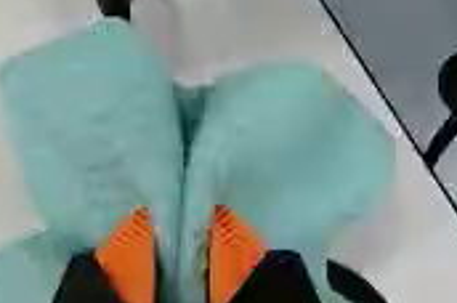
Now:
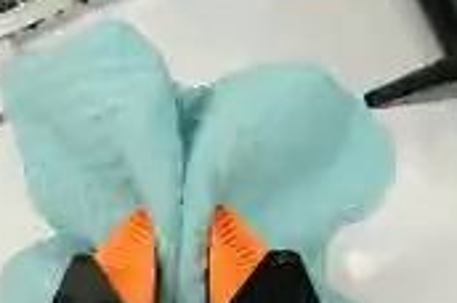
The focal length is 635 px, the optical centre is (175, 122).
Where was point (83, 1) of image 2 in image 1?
out of view
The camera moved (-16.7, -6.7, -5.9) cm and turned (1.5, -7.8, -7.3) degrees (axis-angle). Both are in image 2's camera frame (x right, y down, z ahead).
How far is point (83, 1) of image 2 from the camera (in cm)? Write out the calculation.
Match in image 1: out of view, so can't triangulate
Depth: about 45.8 cm
